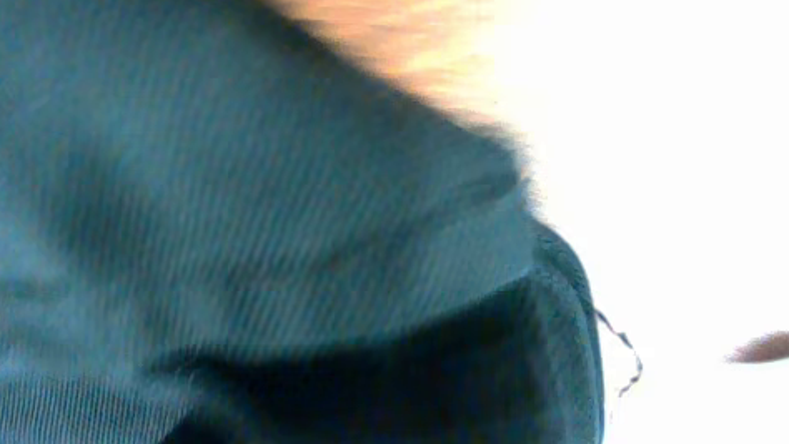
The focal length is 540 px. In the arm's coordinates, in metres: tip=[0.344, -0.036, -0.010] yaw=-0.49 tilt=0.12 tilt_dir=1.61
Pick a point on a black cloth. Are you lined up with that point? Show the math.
Black cloth: pixel (152, 228)
Where the gripper would land: (328, 360)
Offset right in the picture ~ -0.030 m
Offset up in the picture ~ 0.024 m
Picture right, in the arm's axes = (cos(yaw), sin(yaw)) = (cos(-0.49), sin(-0.49)) = (0.882, -0.471)
Picture up, in the arm's axes = (-sin(yaw), cos(yaw)) = (0.471, 0.882)
Move = offset right * picture right + offset up * picture up = -0.030 * (0.882, -0.471) + 0.024 * (0.471, 0.882) = (-0.015, 0.035) m
Target = tip + move = (0.344, -0.036) + (-0.015, 0.035) = (0.329, -0.001) m
Length of the move = sqrt((-0.015)**2 + 0.035**2) = 0.038 m
Lined up (within 0.02 m)? 0.038 >= 0.02, so no
